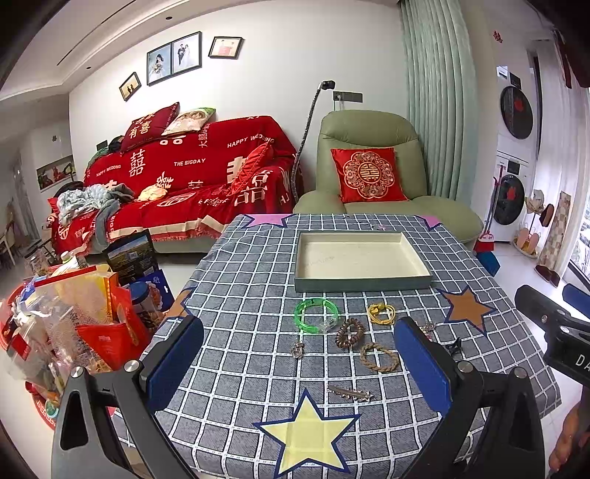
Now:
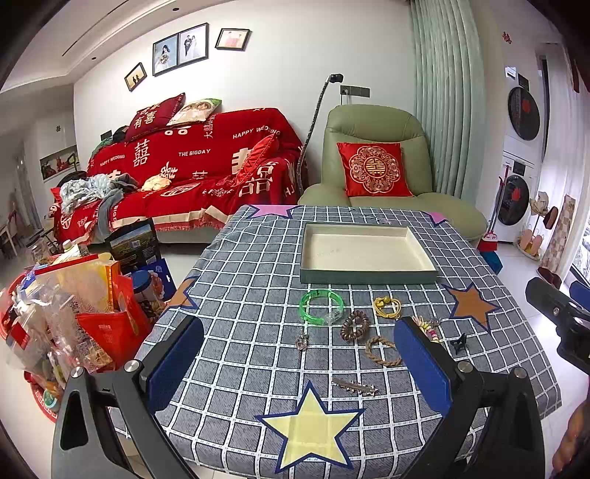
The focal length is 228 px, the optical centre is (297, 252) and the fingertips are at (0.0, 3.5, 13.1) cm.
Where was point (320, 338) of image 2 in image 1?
[316, 346]
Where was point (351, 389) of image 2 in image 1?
[346, 396]
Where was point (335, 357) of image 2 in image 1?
[330, 364]
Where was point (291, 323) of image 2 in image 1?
[286, 332]
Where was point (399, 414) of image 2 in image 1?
[395, 418]
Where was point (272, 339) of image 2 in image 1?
[268, 348]
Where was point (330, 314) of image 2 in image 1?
[325, 322]
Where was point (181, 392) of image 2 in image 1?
[181, 401]
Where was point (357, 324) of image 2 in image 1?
[352, 332]
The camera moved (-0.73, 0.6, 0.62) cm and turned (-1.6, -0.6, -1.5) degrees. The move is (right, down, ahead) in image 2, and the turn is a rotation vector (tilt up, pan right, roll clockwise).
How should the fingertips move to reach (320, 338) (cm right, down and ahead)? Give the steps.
In image 1: (316, 346)
Lens distortion: small
Corrected for the turn = (316, 346) rotated by (1.6, 0.6, 1.5) degrees = (316, 339)
Shift in x = 316 − 320 = -4 px, too small to triangulate
Estimated depth ≈ 33.3 cm
Right of the camera ≈ 3.6 cm
Down from the camera ≈ 13.3 cm
From the fingertips = (right, down, depth) − fingertips = (3.6, 13.3, 33.3) − (0.0, 3.5, 13.1) = (3.6, 9.8, 20.2) cm
Between the fingers? no
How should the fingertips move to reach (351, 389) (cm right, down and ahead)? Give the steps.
In image 1: (346, 396)
Lens distortion: too large to triangulate
Estimated depth ≈ 25.4 cm
Right of the camera ≈ 7.1 cm
Down from the camera ≈ 18.1 cm
From the fingertips = (right, down, depth) − fingertips = (7.1, 18.1, 25.4) − (0.0, 3.5, 13.1) = (7.1, 14.6, 12.3) cm
Between the fingers? no
